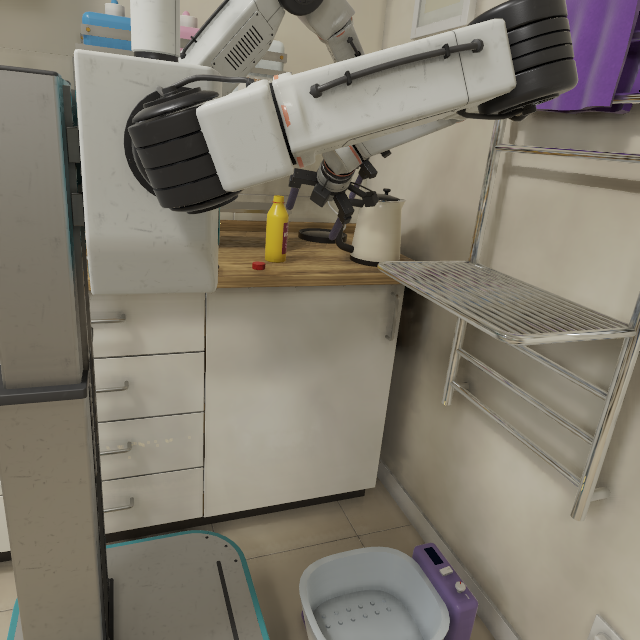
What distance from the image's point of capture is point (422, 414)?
1.710 m

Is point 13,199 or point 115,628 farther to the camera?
point 115,628

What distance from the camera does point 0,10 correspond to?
4.776 feet

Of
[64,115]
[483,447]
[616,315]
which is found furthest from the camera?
[483,447]

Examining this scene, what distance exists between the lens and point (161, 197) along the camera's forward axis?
1.781 feet

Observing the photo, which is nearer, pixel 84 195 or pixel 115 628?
pixel 84 195

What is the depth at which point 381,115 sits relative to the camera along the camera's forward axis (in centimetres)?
51.6

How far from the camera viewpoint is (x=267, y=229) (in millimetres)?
1475

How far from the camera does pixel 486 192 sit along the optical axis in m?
1.262

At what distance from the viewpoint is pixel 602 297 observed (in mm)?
1048

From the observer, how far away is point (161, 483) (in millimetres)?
1505

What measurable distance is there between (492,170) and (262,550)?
129.6 centimetres

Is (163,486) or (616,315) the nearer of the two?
(616,315)

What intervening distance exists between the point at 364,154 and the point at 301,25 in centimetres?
115.1

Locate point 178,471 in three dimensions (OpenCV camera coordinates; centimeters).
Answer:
(-41.6, 44.6, 151.1)

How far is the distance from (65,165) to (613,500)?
45.14 inches

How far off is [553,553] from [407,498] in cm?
65.4

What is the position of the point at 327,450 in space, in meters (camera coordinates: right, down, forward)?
(0.025, 0.426, 1.680)

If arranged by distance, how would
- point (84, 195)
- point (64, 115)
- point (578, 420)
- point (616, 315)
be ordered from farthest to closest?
point (578, 420) > point (616, 315) > point (64, 115) > point (84, 195)

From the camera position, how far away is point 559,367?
1.078 meters

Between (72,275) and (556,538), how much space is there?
3.804ft

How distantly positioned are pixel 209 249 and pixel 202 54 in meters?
0.417

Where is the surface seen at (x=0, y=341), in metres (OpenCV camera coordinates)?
(-0.424, 0.029, 0.681)
